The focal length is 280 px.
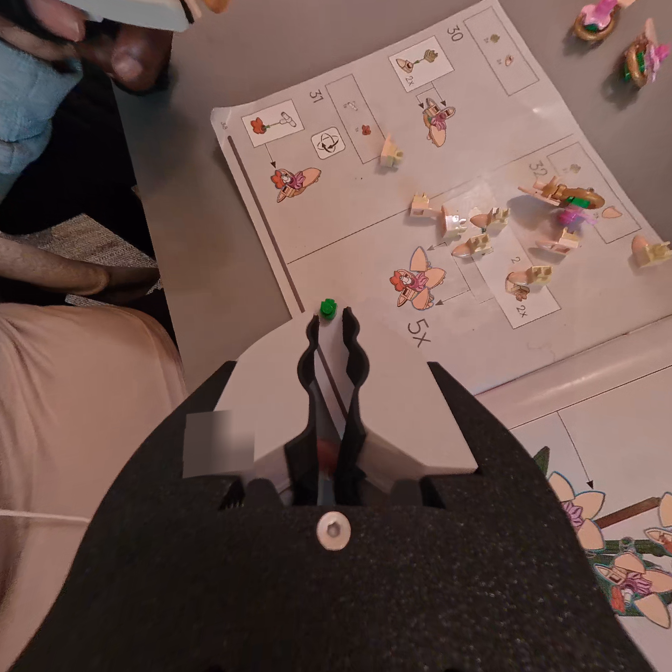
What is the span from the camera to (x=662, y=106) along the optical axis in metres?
0.14

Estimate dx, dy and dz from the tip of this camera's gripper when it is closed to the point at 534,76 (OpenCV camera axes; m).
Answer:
(0.109, -0.131, 0.010)

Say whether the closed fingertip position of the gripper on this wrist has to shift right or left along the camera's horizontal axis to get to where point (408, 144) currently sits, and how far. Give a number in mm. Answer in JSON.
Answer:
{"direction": "right", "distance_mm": 42}

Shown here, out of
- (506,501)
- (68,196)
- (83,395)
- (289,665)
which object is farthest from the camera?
(68,196)

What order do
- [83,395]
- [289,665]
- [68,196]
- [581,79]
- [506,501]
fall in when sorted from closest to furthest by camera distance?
[289,665]
[506,501]
[581,79]
[83,395]
[68,196]

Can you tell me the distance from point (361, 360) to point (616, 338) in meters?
0.13

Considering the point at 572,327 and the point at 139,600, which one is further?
the point at 572,327

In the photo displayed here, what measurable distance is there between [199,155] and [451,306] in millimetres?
171

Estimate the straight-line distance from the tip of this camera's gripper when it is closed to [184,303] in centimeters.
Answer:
8.5

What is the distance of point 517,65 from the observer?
0.509ft

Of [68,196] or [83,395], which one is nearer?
[83,395]

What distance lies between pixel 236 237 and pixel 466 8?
7.38 inches

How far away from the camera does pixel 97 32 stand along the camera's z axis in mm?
128

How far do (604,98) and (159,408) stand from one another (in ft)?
1.05

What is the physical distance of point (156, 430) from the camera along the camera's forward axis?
0.07m

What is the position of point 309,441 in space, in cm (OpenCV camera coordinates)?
(-0.7, 2.6, 7.1)

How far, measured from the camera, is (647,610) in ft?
0.38

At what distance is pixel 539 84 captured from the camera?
0.499 ft

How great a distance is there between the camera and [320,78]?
0.17m

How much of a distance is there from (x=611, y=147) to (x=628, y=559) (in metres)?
0.19

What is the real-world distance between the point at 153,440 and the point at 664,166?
245mm

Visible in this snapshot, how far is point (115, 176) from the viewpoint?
0.24m

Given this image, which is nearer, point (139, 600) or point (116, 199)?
point (139, 600)

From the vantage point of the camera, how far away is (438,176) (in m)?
0.15

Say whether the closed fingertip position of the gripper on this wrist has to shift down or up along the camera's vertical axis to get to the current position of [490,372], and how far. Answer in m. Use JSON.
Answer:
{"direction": "down", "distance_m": 0.028}

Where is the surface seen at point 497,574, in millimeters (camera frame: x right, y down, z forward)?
(25, 38, 44)

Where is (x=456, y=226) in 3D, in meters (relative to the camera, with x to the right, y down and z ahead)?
(0.060, -0.054, 0.140)
